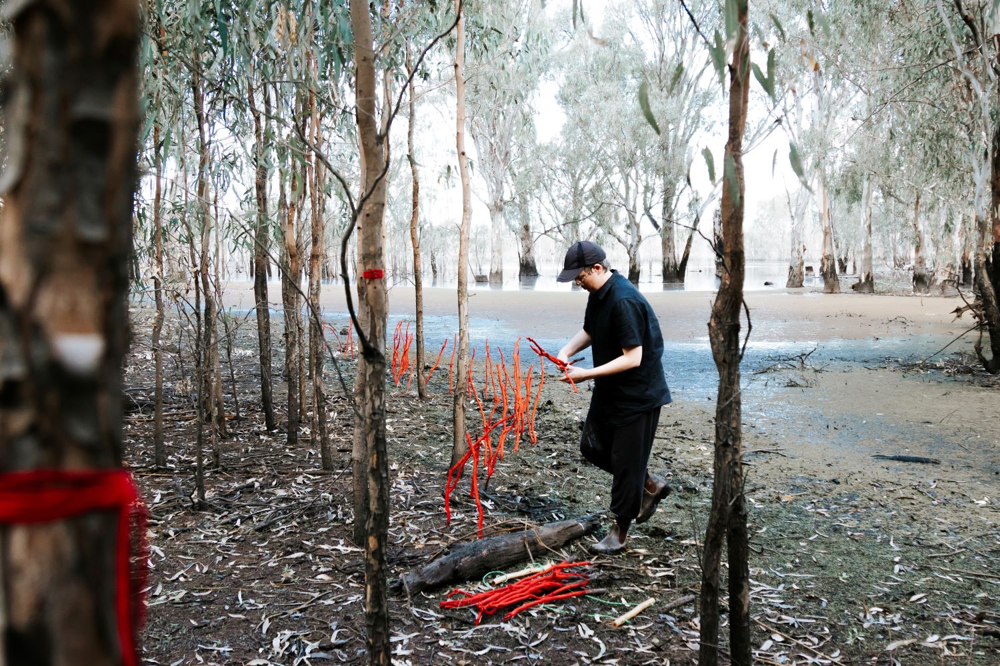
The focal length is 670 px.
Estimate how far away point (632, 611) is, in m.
2.996
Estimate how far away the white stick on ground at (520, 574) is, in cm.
329.9
